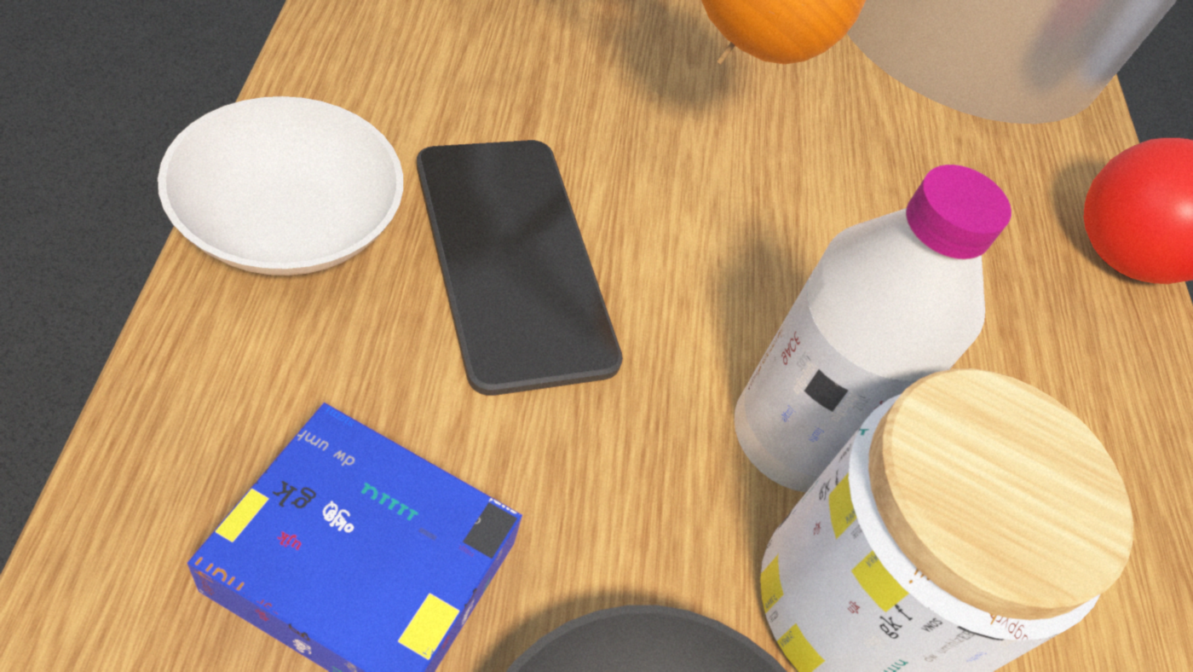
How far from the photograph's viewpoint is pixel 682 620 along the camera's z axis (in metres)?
0.345

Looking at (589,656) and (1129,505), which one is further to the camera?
(589,656)

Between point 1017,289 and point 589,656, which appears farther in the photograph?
point 1017,289

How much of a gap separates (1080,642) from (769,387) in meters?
0.168

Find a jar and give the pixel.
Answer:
(948, 533)

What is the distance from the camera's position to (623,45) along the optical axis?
0.570 m

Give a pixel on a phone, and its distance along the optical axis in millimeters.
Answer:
(515, 268), 449 millimeters

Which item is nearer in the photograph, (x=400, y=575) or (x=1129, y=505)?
(x=1129, y=505)

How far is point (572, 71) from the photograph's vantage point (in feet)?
1.800

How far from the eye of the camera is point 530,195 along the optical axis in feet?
1.564

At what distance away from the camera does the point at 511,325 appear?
1.411ft

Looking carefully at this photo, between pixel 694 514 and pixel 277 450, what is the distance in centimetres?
17.0

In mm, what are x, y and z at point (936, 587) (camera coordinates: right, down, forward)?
(102, 75, 291)

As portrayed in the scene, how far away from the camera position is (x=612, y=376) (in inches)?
16.97

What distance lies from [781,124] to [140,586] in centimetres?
40.1

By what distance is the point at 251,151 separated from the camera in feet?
1.493

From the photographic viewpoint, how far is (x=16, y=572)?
340mm

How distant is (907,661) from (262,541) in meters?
0.221

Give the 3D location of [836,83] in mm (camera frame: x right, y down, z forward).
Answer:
(146, -153, 588)
